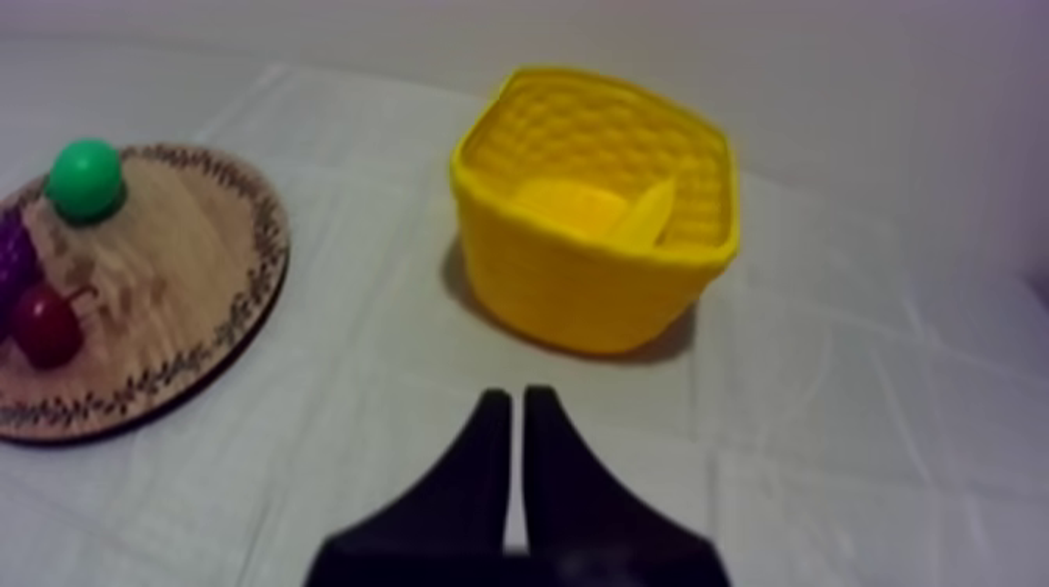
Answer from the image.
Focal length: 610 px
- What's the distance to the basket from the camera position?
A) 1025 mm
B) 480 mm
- B) 480 mm
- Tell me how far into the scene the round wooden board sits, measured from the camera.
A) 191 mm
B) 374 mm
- B) 374 mm
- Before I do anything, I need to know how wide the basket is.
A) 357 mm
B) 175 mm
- B) 175 mm
